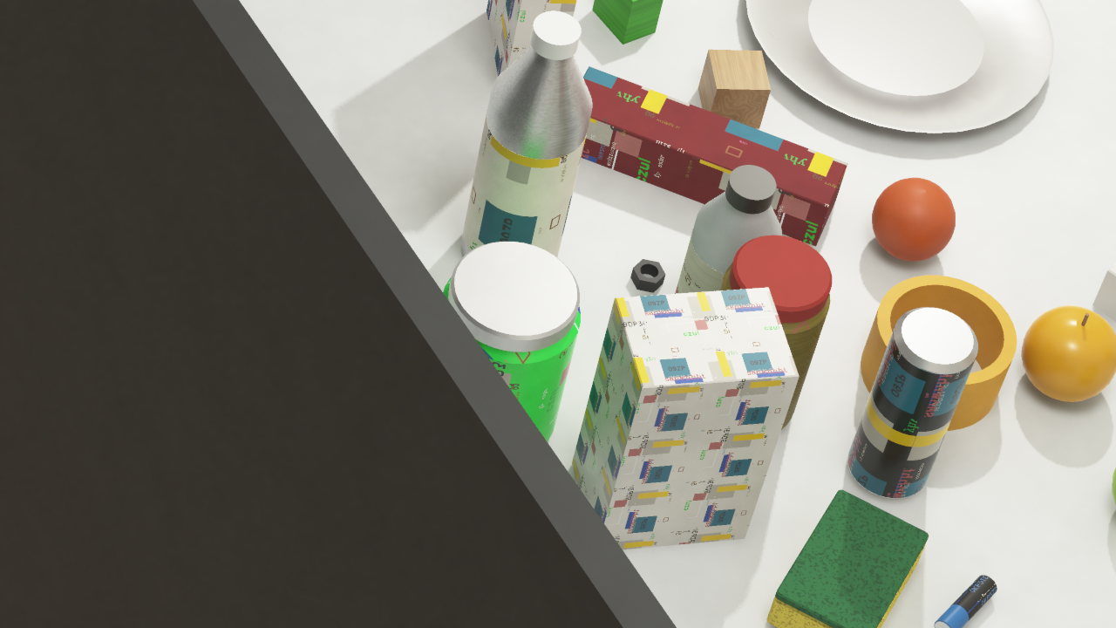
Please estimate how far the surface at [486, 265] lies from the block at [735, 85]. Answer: Approx. 0.34 m.
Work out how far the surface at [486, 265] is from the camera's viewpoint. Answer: Approx. 1.92 m.
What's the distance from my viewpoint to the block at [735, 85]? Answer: Approx. 2.19 m.
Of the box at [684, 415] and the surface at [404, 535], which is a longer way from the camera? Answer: The box at [684, 415].
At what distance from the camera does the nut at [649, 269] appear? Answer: Approx. 2.11 m.
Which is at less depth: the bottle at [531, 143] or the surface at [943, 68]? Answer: The bottle at [531, 143].
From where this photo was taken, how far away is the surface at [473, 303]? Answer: Approx. 1.90 m.
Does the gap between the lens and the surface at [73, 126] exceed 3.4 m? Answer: No.
